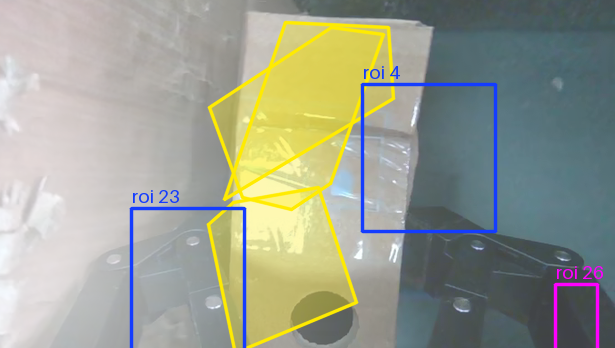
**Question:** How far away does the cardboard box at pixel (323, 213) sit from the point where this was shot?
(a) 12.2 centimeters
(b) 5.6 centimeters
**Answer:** (a) 12.2 centimeters

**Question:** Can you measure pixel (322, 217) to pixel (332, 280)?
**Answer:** 2.0 centimeters

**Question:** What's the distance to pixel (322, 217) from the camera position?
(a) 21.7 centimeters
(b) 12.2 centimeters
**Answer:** (b) 12.2 centimeters

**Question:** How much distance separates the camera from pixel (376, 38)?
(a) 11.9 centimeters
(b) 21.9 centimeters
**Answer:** (a) 11.9 centimeters

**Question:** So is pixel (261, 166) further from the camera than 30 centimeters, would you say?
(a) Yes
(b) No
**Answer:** (b) No

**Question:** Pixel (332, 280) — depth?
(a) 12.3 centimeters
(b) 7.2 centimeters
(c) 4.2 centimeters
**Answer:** (a) 12.3 centimeters

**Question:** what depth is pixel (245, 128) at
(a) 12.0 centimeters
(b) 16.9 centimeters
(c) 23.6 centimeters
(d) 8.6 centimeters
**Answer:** (a) 12.0 centimeters

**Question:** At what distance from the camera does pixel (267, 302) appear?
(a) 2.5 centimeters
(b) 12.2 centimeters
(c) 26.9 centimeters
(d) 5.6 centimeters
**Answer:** (b) 12.2 centimeters

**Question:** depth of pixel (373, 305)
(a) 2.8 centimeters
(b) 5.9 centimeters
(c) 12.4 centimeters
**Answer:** (c) 12.4 centimeters

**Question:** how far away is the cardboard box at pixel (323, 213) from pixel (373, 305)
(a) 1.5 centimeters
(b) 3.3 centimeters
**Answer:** (b) 3.3 centimeters

